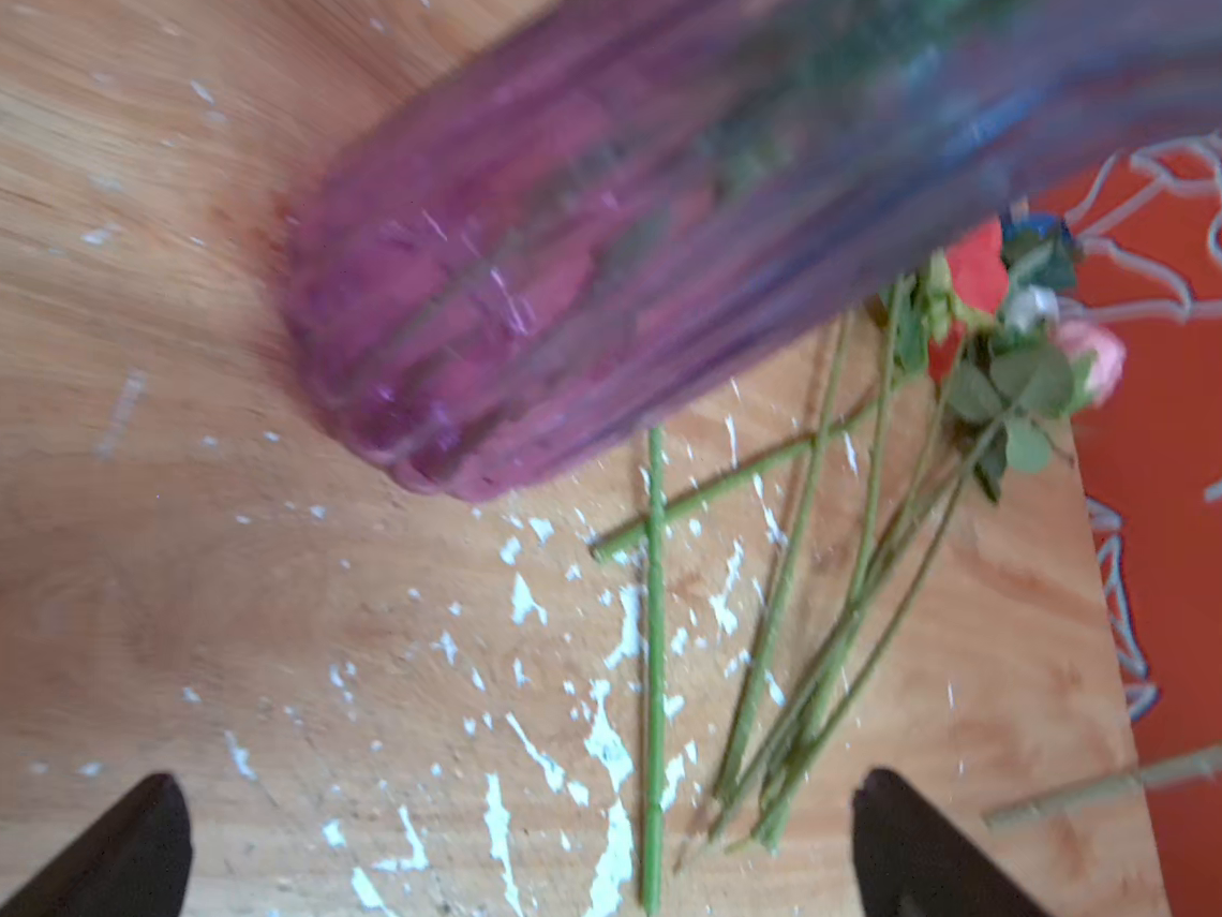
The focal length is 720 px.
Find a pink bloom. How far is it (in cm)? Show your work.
Pixel: (1094, 352)
Edges: (1077, 319), (1113, 391)
Size in pixels = √((1113 − 1077)² + (391 − 319)²) = 80 px
True size ≈ 5.2 cm
Depth = focal length × true size ÷ size in pixels = 720 × 5.2 ÷ 80 = 46.8 cm
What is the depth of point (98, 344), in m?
0.178
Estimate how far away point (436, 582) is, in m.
0.219
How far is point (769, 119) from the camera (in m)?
0.112
